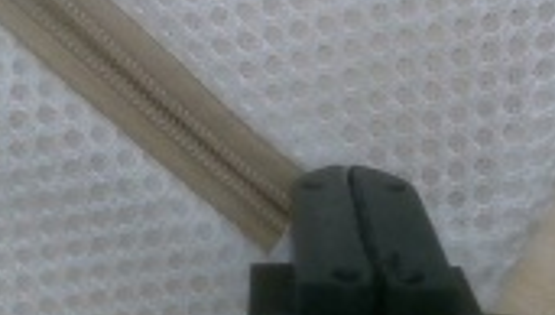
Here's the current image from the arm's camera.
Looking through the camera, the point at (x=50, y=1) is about 11.9 centimetres away.
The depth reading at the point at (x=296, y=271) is 7.5 centimetres.
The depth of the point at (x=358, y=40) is 11.4 centimetres.
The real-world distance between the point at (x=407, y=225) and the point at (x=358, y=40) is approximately 4.2 centimetres.
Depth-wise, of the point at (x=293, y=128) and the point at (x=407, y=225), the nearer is the point at (x=407, y=225).
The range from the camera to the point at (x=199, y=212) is 10.9 centimetres.
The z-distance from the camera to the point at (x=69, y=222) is 11.5 centimetres.
